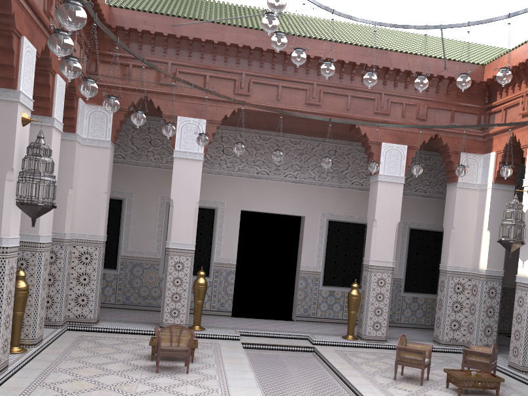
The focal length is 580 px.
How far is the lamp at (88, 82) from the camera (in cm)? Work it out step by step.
Edge pixels: (96, 26), (86, 99)
Real size: about 31.7 cm
Size in pixels = sqrt((96 - 86)^2 + (99 - 26)^2) = 74 px
Depth = focal length * real size / size in pixels = 580 * 31.7 / 74 = 248.5 cm
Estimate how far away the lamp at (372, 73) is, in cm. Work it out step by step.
Edge pixels: (373, 24), (373, 86)
Real size: about 34.5 cm
Size in pixels = 86 - 24 = 62 px
Depth = focal length * real size / size in pixels = 580 * 34.5 / 62 = 322.7 cm
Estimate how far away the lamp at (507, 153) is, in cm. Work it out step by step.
Edge pixels: (510, 128), (509, 176)
Real size: about 31.4 cm
Size in pixels = sqrt((510 - 509)^2 + (176 - 128)^2) = 48 px
Depth = focal length * real size / size in pixels = 580 * 31.4 / 48 = 379.4 cm
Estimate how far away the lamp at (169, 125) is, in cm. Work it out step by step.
Edge pixels: (172, 78), (172, 136)
Real size: about 33.7 cm
Size in pixels = 136 - 78 = 58 px
Depth = focal length * real size / size in pixels = 580 * 33.7 / 58 = 337.0 cm
